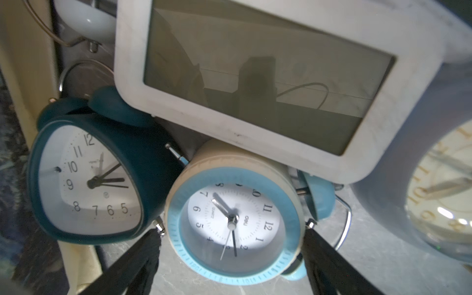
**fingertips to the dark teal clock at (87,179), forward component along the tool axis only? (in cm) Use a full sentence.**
The gripper's remaining advance to be level with the dark teal clock at (87,179) is 2.6 centimeters.

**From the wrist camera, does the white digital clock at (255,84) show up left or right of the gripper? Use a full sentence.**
With the gripper as reference, the white digital clock at (255,84) sits to the right.

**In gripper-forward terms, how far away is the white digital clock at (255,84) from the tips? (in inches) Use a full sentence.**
Measured along the approach axis, the fingertips are short of the white digital clock at (255,84) by 0.8 inches.

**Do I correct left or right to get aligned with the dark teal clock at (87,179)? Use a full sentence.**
From the hand's current position, the dark teal clock at (87,179) is to the left.

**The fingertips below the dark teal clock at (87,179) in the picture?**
Yes.

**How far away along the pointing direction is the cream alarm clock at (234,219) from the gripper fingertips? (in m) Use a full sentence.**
The forward offset of the cream alarm clock at (234,219) from the gripper's fingertips along the tool axis is 0.010 meters.

